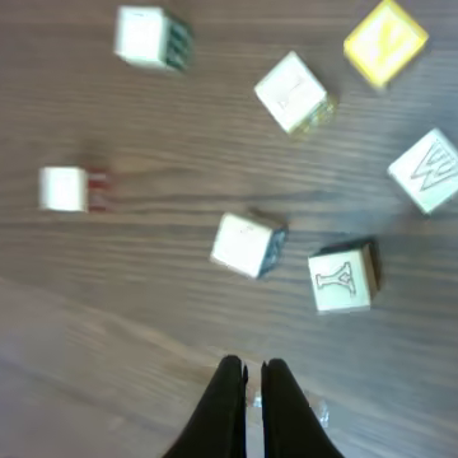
Question: If you stood facing the lens, would the green-faced cube at [154, 37] be on your right compared to the blue-faced cube at [249, 239]? Answer in JSON.
Answer: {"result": "yes"}

Question: Suppose you stand behind the camera facing the same way. Which shoulder, left or right, is the green-faced cube at [154, 37] farther from? Answer in JSON.
Answer: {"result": "right"}

